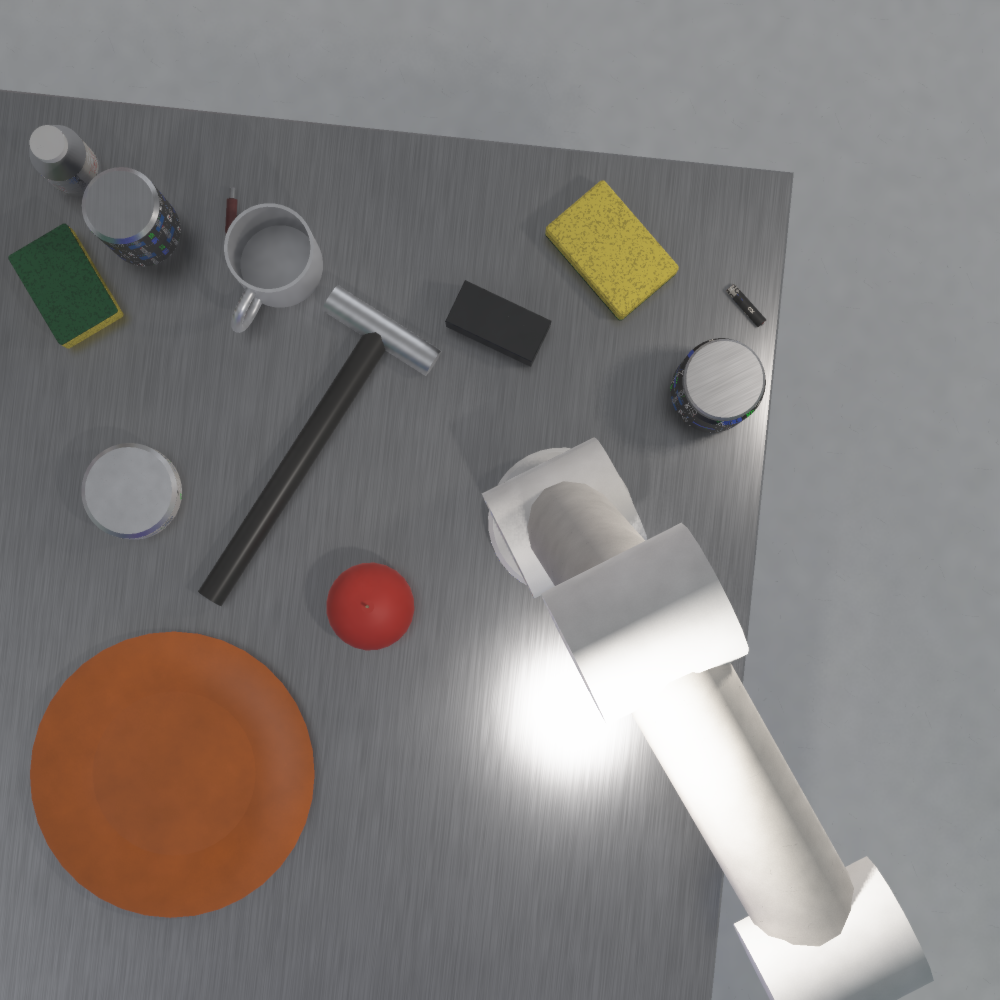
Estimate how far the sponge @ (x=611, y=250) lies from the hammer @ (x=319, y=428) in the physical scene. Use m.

0.30

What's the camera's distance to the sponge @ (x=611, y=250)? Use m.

1.78

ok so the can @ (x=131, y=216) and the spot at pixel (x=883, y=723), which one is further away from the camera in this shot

spot at pixel (x=883, y=723)

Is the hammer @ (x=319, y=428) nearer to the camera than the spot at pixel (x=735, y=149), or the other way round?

hammer @ (x=319, y=428)

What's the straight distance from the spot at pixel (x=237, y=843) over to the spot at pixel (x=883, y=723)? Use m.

1.08

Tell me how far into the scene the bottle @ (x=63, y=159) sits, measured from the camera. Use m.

1.72

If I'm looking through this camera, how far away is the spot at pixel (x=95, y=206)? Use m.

1.69

